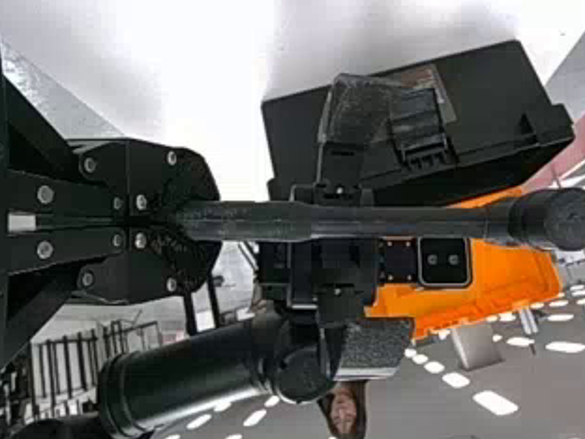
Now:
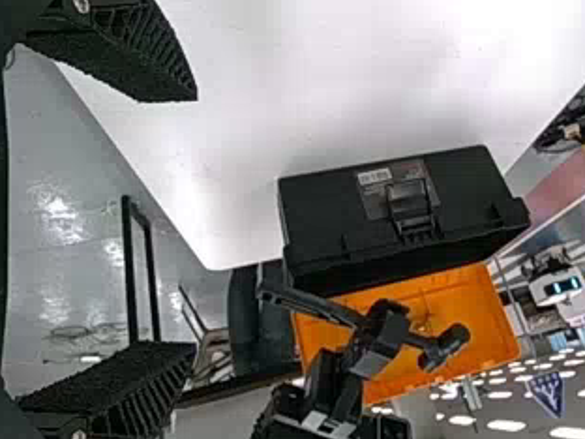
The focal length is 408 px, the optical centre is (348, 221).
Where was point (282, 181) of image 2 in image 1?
[265, 105]
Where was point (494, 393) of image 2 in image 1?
[553, 315]
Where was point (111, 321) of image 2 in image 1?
hidden
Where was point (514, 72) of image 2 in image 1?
out of view
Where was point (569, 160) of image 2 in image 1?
out of view
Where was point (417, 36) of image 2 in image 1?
out of view
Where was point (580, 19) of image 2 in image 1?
out of view
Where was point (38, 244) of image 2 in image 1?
hidden
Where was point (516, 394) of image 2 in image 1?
[578, 317]
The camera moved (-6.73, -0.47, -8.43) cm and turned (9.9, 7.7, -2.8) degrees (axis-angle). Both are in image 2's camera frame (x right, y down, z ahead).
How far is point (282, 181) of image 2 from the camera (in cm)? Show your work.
In image 1: (265, 105)
Lens distortion: small
Without the rotation = (265, 105) rotated by (-9.9, -7.7, 2.8) degrees = (214, 170)
Parallax in x = 214 - 282 = -68 px
Pixels from centre = 214 - 348 = -134 px
Depth = (focal length × move right - pixels from centre × move ahead) / parallax = (408 × (-6.73) - (-134) × (-8.43)) / (-68) = (-2745.84 - 1129.62) / (-68) = -3875.46 / (-68) = 57.0 cm
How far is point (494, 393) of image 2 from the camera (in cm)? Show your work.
In image 1: (553, 315)
Lens distortion: small
Without the rotation = (553, 315) rotated by (-9.9, -7.7, 2.8) degrees = (491, 394)
Parallax in x = 491 - 494 = -3 px, too small to triangulate
Depth by eye ≈ 739.3 cm
